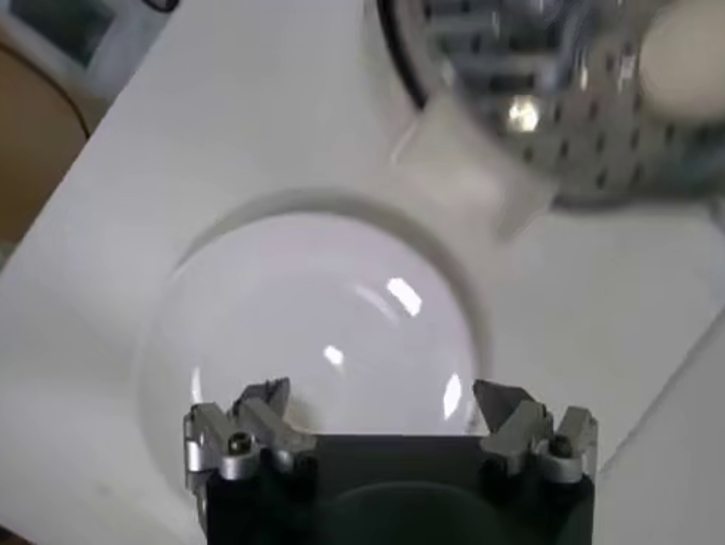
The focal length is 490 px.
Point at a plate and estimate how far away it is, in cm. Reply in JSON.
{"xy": [312, 341], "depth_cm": 46.3}
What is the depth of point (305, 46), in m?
0.432
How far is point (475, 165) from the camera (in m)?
0.456
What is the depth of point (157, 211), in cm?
44.1
